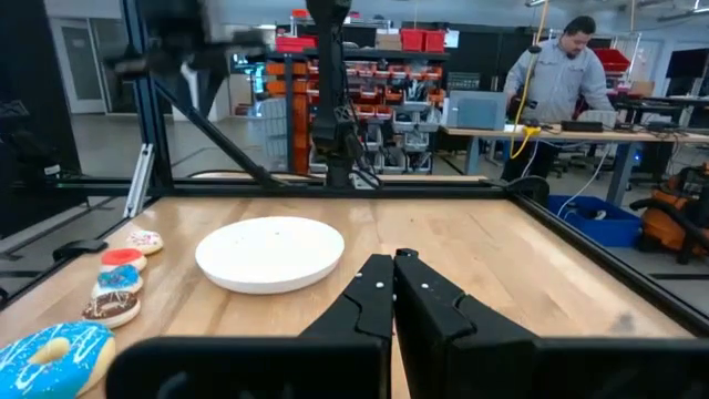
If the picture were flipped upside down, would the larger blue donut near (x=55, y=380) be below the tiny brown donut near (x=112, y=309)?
no
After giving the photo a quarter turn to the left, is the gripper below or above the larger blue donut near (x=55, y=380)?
above
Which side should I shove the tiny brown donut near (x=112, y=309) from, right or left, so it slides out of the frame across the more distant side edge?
left
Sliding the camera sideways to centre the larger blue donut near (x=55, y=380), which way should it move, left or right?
left
